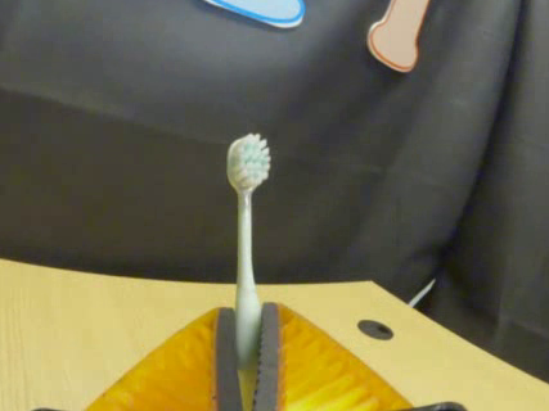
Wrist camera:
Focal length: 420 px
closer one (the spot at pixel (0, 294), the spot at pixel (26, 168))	the spot at pixel (0, 294)
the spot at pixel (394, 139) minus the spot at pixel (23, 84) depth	348 mm
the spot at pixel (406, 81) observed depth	748 mm
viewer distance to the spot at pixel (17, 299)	370 mm
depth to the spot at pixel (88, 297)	437 mm
